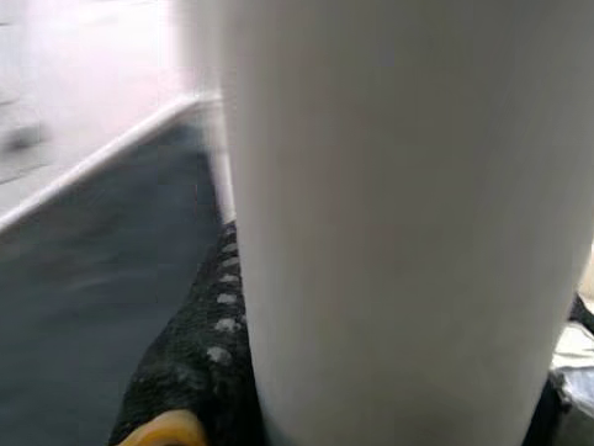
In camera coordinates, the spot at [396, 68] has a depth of 4.2 cm.
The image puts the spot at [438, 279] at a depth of 5.3 cm.
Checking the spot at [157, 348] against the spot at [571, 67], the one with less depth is the spot at [571, 67].
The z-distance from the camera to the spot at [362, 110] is 4.4 cm.
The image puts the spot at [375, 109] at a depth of 4.4 cm.
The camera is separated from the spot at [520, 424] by 5.8 cm.
